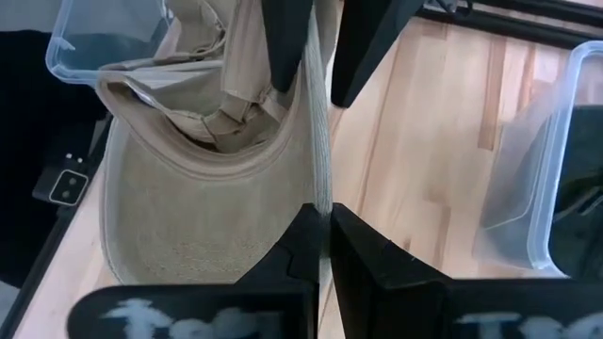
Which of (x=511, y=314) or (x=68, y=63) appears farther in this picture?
(x=68, y=63)

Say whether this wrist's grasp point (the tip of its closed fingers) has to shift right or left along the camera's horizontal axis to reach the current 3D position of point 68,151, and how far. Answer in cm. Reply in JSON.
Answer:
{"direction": "left", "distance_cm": 33.0}

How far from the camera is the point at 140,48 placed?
0.421 meters

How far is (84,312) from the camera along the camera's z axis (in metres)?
0.033

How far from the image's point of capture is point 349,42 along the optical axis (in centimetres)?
13.7

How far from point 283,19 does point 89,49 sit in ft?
1.181

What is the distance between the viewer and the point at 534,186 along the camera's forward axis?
0.988 feet

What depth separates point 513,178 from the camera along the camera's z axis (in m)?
0.373

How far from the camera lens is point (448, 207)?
0.418m

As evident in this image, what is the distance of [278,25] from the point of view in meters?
0.114

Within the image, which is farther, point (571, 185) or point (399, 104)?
point (399, 104)

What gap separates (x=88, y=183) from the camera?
0.427 meters

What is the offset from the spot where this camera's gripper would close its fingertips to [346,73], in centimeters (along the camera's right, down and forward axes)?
(1.0, -6.2, 2.9)

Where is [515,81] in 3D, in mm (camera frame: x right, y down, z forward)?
(337, -138, 471)

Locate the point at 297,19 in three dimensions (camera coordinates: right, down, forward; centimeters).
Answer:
(-0.1, -5.5, 11.2)

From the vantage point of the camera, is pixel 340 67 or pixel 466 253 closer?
pixel 340 67

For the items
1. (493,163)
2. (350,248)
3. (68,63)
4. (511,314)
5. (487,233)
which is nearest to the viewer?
(511,314)

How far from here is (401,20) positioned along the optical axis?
0.409 feet

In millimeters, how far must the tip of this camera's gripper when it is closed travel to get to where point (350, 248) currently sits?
36

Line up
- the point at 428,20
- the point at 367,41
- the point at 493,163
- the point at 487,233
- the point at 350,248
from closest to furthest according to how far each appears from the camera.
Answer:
1. the point at 350,248
2. the point at 367,41
3. the point at 487,233
4. the point at 493,163
5. the point at 428,20

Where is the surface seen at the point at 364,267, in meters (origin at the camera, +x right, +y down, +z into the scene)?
(0.013, 0.021, 0.064)

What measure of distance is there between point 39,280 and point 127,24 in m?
0.360

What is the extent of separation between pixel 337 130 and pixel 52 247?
428 millimetres

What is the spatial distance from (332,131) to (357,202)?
0.368ft

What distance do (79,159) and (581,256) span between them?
0.642m

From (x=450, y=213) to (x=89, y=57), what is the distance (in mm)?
498

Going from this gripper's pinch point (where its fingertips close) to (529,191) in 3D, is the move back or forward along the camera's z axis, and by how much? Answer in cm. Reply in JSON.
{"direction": "forward", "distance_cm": 20.5}
